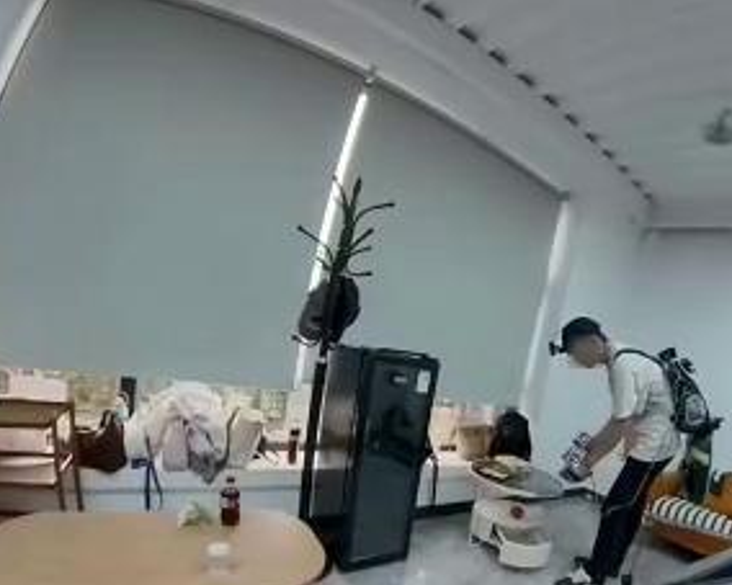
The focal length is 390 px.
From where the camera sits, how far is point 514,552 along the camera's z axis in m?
1.57

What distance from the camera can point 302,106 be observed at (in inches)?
85.04

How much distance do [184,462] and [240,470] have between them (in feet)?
0.86

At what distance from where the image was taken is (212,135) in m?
2.00

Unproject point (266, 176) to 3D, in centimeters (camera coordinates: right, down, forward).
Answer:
(-50.4, -58.6, 209.4)

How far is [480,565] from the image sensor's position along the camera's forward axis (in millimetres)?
1616

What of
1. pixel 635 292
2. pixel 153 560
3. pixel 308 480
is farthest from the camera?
pixel 635 292

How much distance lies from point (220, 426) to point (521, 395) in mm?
2080

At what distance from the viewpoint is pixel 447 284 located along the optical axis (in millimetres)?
2447

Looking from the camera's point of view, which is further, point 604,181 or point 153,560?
point 604,181

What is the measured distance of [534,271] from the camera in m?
2.78

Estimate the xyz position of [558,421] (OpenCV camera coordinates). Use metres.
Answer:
(1.426, 0.936, 2.569)

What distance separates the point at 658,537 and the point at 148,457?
317.6cm

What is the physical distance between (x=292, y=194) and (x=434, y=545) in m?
2.02

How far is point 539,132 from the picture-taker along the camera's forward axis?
2418 mm

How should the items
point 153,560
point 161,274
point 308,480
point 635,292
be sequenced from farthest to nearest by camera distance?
point 635,292
point 161,274
point 308,480
point 153,560

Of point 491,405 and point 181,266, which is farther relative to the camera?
point 491,405

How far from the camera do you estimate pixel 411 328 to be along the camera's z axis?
2.33 metres

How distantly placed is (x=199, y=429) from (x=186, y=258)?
78.8 cm

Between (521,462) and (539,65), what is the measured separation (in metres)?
2.48

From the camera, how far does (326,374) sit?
5.737 ft

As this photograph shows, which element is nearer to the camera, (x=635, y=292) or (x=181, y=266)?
(x=181, y=266)

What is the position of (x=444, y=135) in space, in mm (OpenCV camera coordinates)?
(445, -999, 2468)
